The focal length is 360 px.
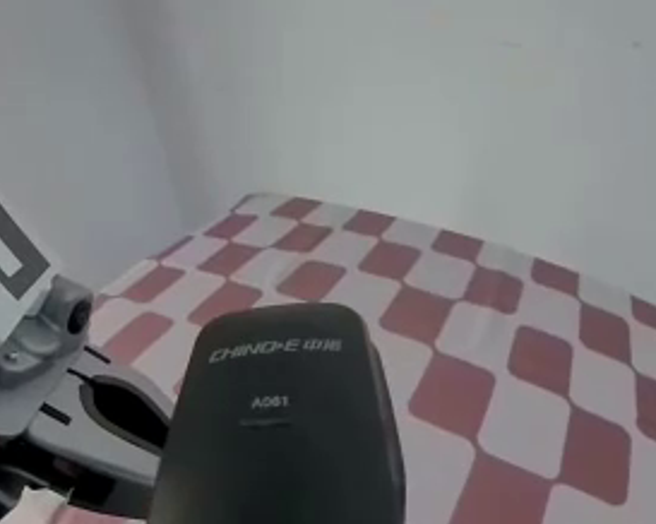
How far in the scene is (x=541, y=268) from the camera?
1.555 ft

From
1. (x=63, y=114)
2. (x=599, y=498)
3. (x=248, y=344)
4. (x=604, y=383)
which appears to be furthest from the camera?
(x=63, y=114)

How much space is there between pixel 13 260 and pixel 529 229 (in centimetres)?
113.3

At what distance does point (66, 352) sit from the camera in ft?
0.47

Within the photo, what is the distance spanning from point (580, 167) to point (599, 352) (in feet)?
2.33

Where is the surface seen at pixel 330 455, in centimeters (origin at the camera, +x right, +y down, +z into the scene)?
(0.2, 4.8, 8.3)

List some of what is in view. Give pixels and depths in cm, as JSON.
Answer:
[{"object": "black plastic telephone handset", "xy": [272, 481], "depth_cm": 7.6}]

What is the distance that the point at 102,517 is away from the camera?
0.20 m

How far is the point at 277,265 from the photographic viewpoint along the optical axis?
1.626 ft

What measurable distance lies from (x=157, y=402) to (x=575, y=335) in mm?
417

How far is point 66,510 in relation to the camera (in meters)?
0.20

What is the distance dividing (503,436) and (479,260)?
10.58 inches

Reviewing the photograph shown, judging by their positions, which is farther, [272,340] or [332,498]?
[272,340]

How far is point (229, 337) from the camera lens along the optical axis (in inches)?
4.38

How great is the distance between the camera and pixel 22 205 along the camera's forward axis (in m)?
1.06

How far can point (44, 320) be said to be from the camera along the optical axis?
136 mm

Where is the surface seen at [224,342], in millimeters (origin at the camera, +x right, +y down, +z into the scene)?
(-33, 25, 110)

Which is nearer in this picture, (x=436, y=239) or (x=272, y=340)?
(x=272, y=340)
